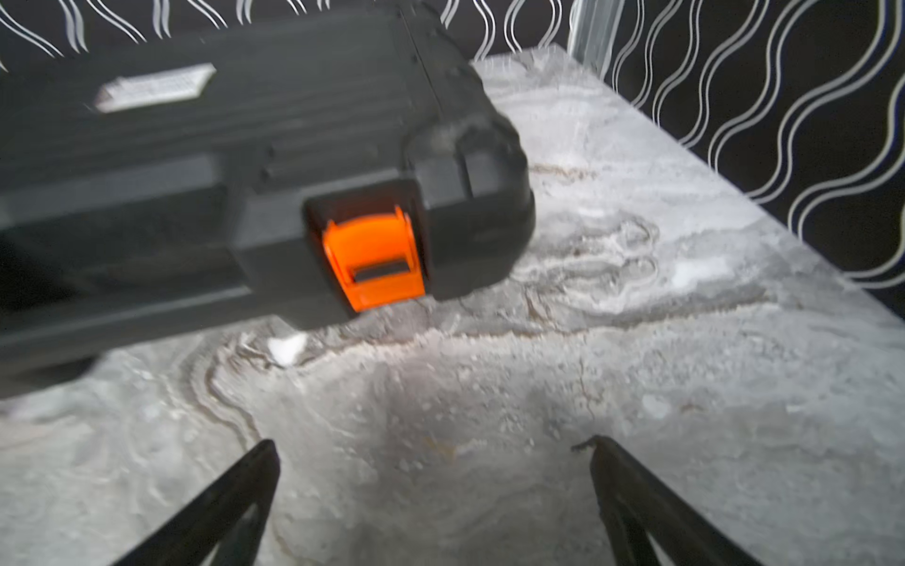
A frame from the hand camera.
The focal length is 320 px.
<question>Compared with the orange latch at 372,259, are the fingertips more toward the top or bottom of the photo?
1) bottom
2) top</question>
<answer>1</answer>
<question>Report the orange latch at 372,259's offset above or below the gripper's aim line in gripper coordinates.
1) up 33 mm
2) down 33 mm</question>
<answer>1</answer>
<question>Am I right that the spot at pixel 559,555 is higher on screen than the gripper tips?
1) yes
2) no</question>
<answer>2</answer>
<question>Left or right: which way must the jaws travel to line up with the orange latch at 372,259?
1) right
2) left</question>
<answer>2</answer>
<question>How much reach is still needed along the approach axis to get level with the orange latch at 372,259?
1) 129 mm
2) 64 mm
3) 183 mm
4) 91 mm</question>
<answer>2</answer>
